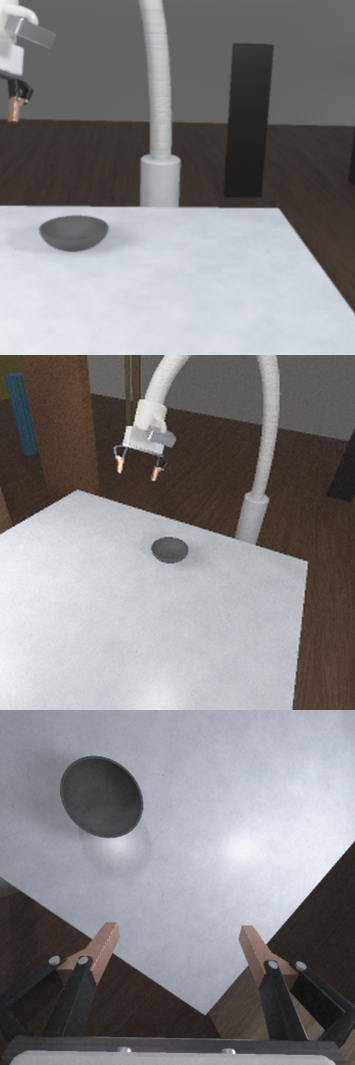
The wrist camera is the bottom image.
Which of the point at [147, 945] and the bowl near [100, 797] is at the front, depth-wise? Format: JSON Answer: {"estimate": "bowl near [100, 797]"}
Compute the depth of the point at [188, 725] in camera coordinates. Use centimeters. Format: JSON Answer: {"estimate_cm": 27.1}
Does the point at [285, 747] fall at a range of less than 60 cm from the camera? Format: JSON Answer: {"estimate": true}
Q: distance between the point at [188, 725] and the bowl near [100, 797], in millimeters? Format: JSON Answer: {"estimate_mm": 188}
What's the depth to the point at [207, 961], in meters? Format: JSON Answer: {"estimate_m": 0.373}
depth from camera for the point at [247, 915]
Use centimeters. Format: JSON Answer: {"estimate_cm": 38.5}
